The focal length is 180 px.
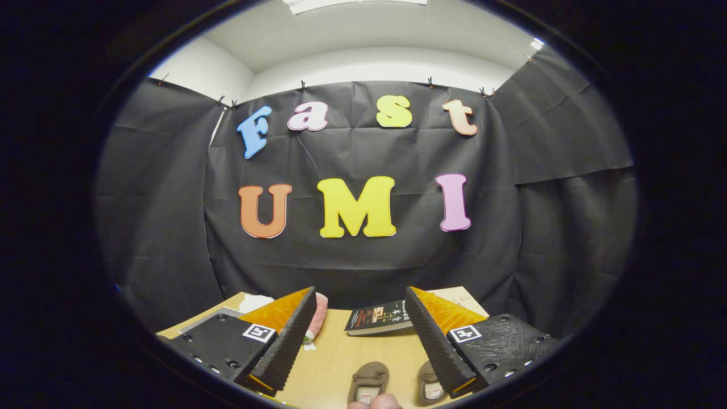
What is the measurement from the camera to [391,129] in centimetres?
85.9

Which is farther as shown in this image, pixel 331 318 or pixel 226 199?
pixel 226 199

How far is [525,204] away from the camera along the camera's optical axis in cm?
72.9

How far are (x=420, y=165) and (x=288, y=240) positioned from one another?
764 mm

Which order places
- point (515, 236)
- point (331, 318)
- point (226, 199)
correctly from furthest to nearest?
point (226, 199) > point (515, 236) > point (331, 318)

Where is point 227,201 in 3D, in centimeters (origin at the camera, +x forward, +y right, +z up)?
(84.7, -83.8, 4.0)

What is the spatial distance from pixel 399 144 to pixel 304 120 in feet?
1.852

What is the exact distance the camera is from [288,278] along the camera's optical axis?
800 millimetres

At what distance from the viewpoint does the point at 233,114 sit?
914mm

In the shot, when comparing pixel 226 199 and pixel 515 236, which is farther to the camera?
pixel 226 199

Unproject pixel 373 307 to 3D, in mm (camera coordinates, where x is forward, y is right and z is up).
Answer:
(603, 18, -441)

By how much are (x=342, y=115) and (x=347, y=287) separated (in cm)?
102.5

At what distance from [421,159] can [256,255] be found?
103.3 centimetres

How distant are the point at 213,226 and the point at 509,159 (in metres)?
1.833

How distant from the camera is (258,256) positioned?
2.681ft

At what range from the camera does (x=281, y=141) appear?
887 mm

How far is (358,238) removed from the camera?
2.679ft

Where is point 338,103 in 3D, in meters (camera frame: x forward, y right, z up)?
(0.888, -0.173, 0.692)

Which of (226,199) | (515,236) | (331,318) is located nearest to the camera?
(331,318)

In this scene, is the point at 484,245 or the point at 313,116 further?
the point at 313,116

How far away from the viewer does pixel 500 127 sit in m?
0.811

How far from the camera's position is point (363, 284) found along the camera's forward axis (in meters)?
0.789

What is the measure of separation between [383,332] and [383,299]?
0.332m
